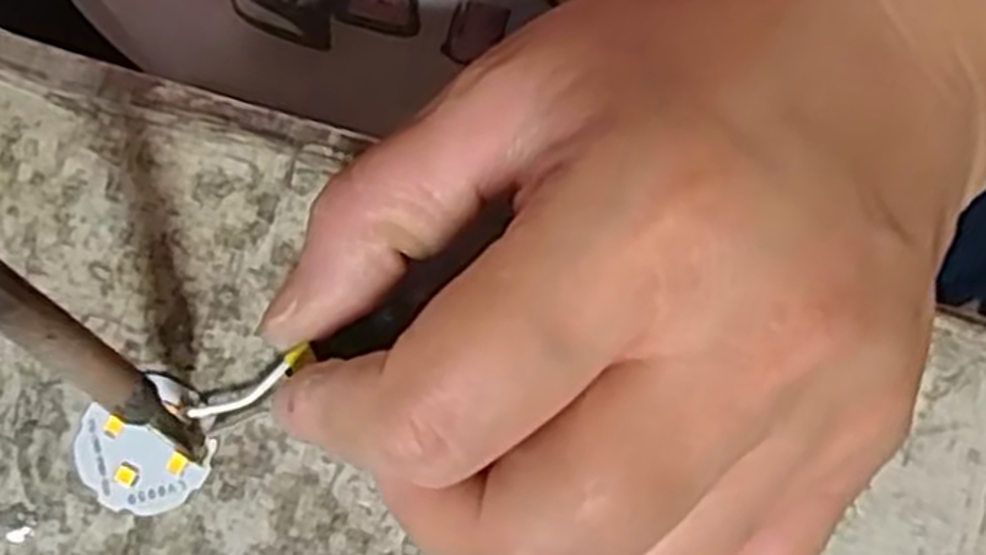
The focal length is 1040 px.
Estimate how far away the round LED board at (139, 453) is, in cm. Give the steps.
Endpoints: (73, 459), (191, 393)
True span: about 2.4 cm
Span in pixels = sqrt((191 - 73)^2 + (459 - 393)^2) = 135 px
Distance = focal length * true span / span in pixels = 1040 * 2.4 / 135 = 18.5 cm
